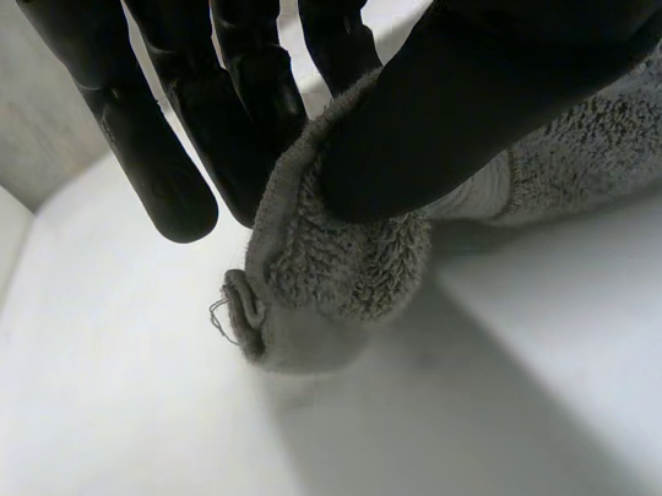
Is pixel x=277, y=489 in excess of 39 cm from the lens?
No.
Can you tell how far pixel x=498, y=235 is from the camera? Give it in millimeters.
Close to 208 mm.
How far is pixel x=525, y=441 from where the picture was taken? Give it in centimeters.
The depth is 14.9 cm.
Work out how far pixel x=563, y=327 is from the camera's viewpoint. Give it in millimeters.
Maybe 167 mm.
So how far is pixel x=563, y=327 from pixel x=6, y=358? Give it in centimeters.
That's roughly 41.5 cm.
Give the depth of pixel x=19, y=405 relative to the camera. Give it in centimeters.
It's 32.4 cm away.
